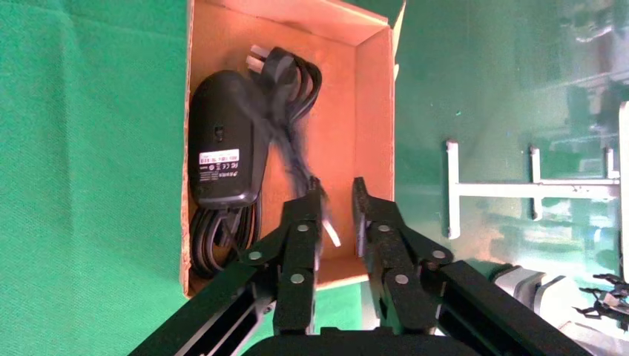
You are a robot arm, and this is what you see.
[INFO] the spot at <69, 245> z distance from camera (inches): 9
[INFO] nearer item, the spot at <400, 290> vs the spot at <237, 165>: spot at <400, 290>
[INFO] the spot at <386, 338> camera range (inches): 3
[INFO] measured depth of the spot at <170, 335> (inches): 3
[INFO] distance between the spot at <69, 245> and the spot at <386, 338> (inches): 10
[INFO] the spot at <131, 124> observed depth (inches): 10
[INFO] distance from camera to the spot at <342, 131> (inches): 14
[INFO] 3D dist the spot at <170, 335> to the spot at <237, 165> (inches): 7
